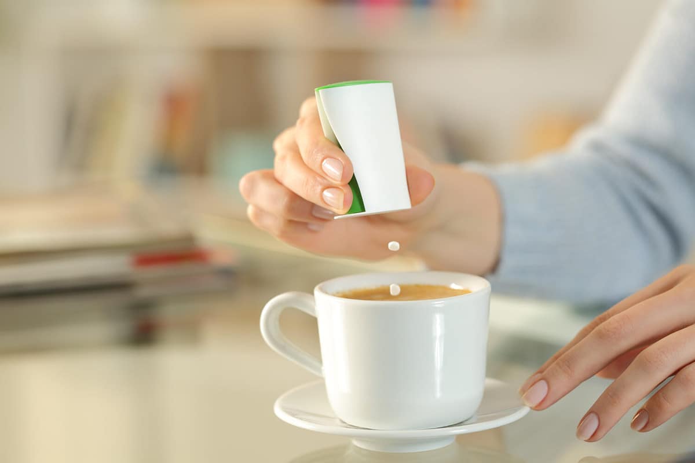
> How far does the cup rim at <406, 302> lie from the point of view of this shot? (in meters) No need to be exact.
0.62m
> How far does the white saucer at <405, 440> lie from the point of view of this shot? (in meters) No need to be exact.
0.63m
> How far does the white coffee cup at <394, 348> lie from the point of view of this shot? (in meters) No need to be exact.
0.62m
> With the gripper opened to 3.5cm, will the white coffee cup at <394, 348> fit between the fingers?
no
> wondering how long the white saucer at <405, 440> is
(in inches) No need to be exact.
5in
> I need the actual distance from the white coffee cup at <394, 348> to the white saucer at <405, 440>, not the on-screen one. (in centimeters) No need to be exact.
4cm
